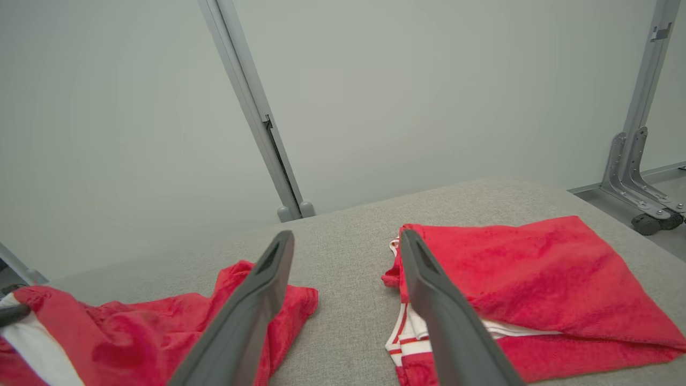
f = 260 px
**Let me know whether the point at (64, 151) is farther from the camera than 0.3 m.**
yes

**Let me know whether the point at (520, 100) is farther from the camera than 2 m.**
no

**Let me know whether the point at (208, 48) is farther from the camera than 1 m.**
no

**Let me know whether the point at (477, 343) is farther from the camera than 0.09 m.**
no

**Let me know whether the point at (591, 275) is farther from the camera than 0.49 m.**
no

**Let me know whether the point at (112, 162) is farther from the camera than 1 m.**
no

